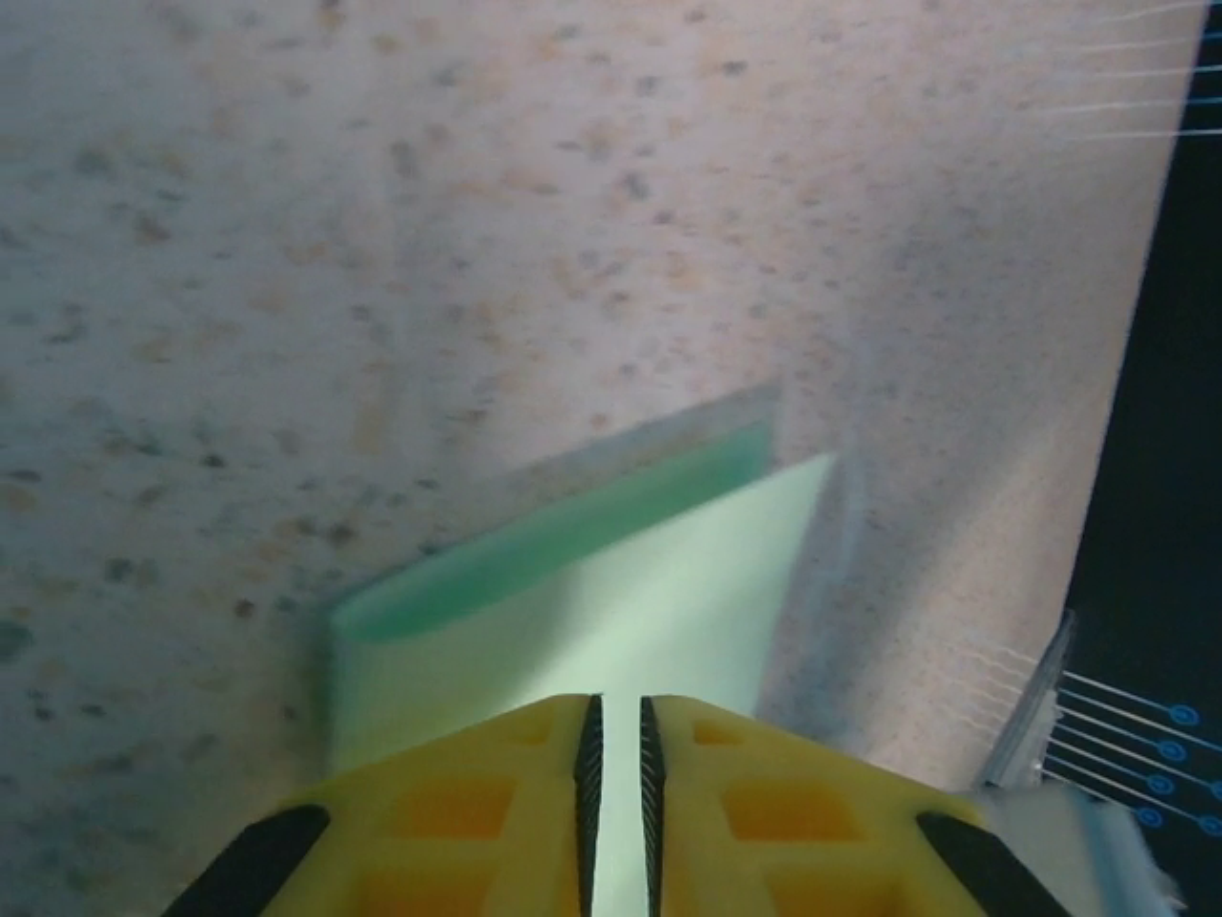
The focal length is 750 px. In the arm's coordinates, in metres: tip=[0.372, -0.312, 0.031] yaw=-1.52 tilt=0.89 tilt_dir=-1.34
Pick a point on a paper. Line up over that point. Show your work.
Paper: at (631, 595)
Going straight down, the gripper lands at: (512, 669)
Offset right in the image ≈ 0.026 m
Offset up in the image ≈ 0.001 m
Image right, in the arm's axes = (cos(yaw), sin(yaw)) = (cos(-1.52), sin(-1.52)) = (0.051, -0.999)
Image up, in the arm's axes = (-sin(yaw), cos(yaw)) = (0.999, 0.051)
Move = offset right × image right + offset up × image up = 0.026 × (0.051, -0.999) + 0.001 × (0.999, 0.051) = (0.002, -0.026) m
New position = tip + move = (0.372, -0.312) + (0.002, -0.026) = (0.374, -0.338) m
Length of the move = √(0.002² + (-0.026)²) = 0.026 m
Lined up to begin with (within 0.02 m)? 0.026 ≥ 0.02, so no
